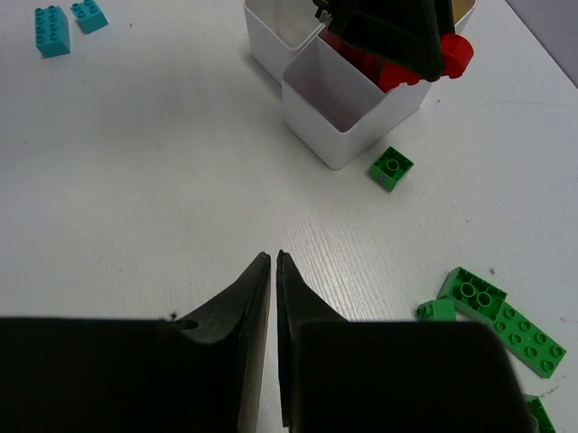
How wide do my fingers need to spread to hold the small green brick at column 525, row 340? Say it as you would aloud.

thirty-three millimetres

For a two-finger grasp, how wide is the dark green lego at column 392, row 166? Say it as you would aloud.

thirty-three millimetres

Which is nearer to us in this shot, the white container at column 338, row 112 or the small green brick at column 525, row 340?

the small green brick

